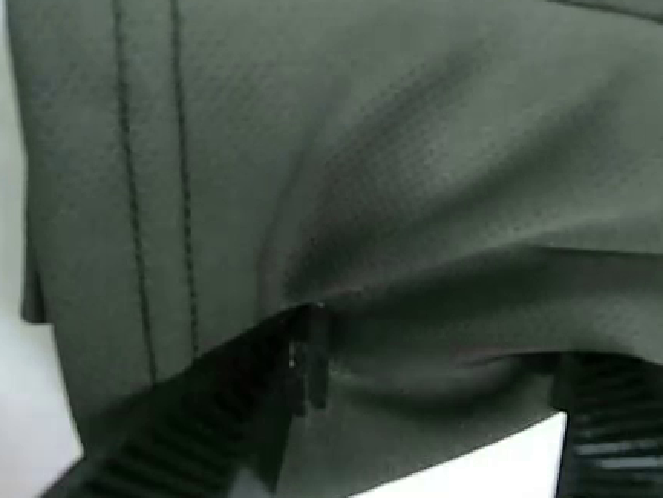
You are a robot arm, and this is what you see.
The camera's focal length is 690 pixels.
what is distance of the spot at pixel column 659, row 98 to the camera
4.0 in
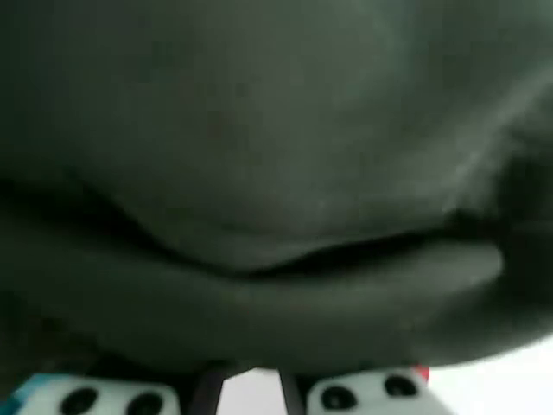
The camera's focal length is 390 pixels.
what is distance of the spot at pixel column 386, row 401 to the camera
2.8 in
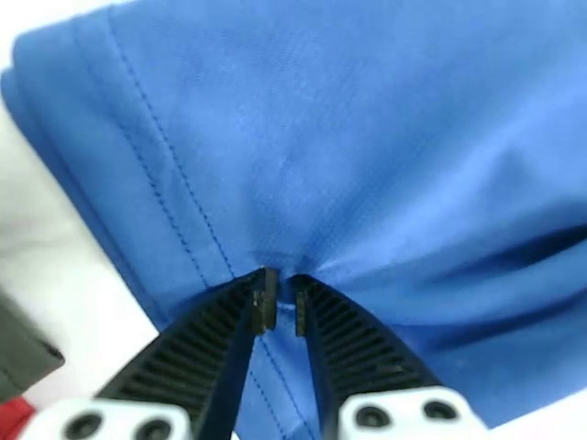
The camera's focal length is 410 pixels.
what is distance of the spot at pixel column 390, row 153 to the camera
4.7 in
